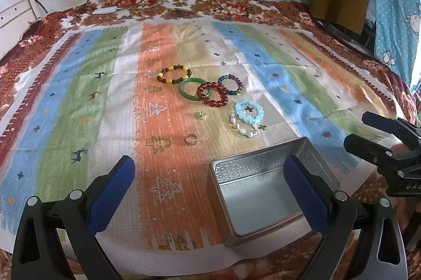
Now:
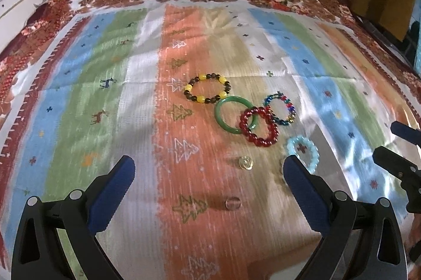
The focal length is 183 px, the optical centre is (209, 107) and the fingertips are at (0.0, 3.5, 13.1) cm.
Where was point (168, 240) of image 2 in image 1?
[141, 165]
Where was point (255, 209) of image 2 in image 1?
[210, 144]
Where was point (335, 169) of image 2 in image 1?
[279, 121]
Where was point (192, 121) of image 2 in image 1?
[162, 93]
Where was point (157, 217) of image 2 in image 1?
[134, 150]
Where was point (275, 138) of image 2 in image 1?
[225, 101]
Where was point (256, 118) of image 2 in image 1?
[210, 90]
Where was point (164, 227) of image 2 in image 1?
[139, 156]
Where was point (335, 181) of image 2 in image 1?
[281, 129]
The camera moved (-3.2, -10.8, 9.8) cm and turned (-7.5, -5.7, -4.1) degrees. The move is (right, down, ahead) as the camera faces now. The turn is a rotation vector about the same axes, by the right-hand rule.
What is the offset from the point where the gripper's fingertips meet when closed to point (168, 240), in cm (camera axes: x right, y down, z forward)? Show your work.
Same point in image 1: (141, 165)
Lens distortion: too large to triangulate
Estimated depth ~ 16.7 cm
Right of the camera ~ -4.8 cm
Down from the camera ~ 15.5 cm
From the fingertips = (right, down, depth) - fingertips = (-4.8, 15.5, 16.7) - (0.0, 3.5, 13.1) = (-4.8, 12.0, 3.6) cm
Between the fingers? no
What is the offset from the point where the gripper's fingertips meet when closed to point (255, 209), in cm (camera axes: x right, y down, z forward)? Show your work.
Same point in image 1: (210, 144)
Lens distortion: too large to triangulate
Estimated depth ~ 20.4 cm
Right of the camera ~ 6.0 cm
Down from the camera ~ 13.2 cm
From the fingertips = (right, down, depth) - fingertips = (6.0, 13.2, 20.4) - (0.0, 3.5, 13.1) = (6.0, 9.7, 7.3) cm
Between the fingers? no
